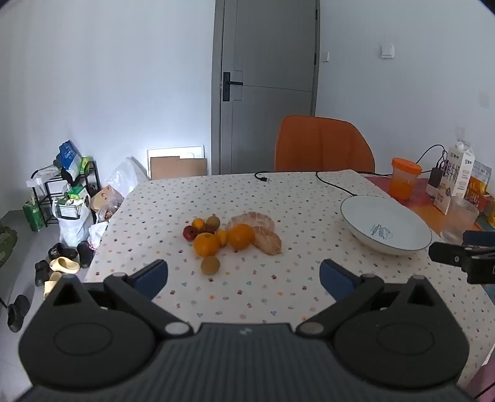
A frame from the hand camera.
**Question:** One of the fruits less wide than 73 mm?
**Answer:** yes

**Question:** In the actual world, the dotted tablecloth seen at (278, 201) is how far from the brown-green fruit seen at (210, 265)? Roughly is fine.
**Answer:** 264 mm

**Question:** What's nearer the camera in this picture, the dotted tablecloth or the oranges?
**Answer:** the oranges

